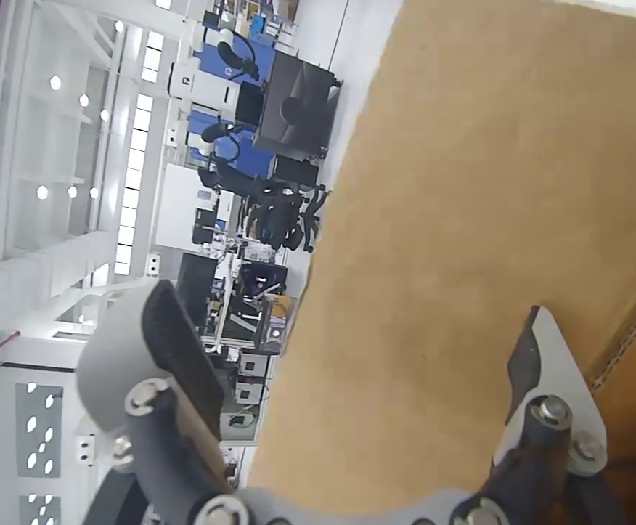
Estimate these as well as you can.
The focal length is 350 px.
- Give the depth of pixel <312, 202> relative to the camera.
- Roughly 313.0 cm from the viewpoint.
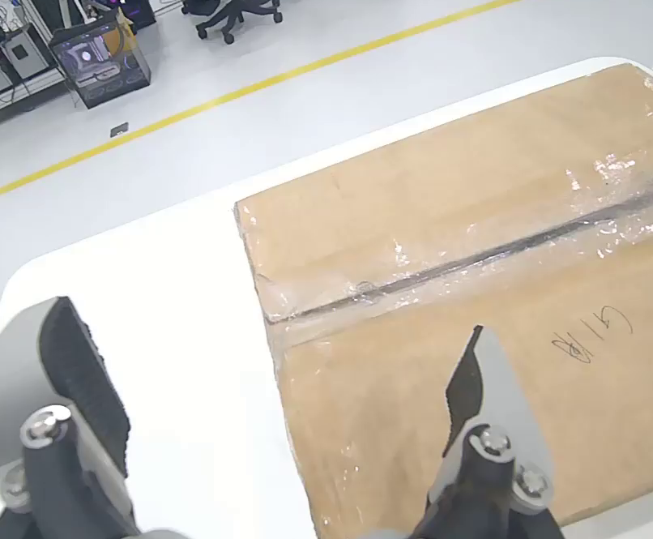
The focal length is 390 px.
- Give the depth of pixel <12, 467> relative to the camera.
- Roughly 7.1 cm from the viewpoint.
